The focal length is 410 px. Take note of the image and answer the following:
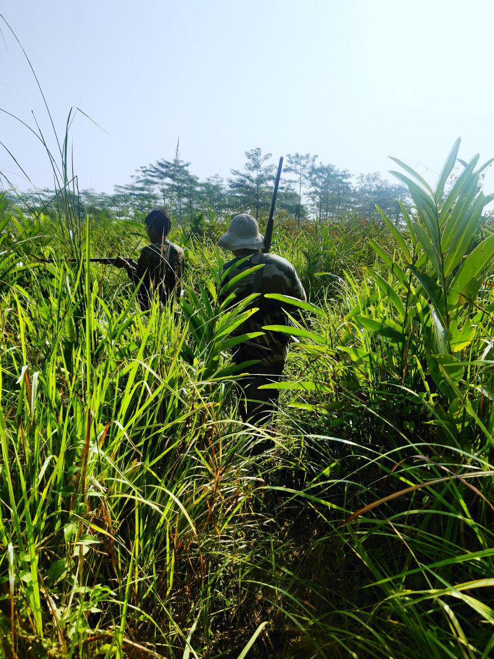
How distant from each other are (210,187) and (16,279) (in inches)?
1331

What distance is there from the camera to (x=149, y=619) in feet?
3.76

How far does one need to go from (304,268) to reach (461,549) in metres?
5.06

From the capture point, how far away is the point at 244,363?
2193mm

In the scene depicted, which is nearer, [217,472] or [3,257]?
[217,472]

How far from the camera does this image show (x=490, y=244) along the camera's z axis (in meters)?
1.27

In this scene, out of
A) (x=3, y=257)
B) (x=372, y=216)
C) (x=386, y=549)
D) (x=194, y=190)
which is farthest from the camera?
(x=194, y=190)

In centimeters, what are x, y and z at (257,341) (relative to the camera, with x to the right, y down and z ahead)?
(8, 9, 305)

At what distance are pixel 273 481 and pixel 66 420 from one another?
127 cm

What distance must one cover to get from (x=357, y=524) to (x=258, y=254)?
7.15ft

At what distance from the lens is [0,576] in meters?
0.89

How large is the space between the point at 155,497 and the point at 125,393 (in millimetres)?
367

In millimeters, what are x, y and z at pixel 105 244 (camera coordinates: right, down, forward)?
(-1899, -1147, 5520)

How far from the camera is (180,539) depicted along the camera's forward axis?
1.33 m

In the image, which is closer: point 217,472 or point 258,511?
point 217,472

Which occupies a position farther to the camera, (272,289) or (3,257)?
(272,289)

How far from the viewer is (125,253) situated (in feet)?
17.1

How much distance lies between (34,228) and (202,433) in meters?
2.08

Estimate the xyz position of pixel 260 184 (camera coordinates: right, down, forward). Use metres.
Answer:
(1.05, -10.80, 30.67)

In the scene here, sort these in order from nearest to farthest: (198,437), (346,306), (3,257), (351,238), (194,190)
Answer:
(198,437)
(3,257)
(346,306)
(351,238)
(194,190)

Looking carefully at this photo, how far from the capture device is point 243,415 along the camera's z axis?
3.16 m

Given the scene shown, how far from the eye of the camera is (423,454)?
1389mm

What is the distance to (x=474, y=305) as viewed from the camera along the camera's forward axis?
1.31 meters
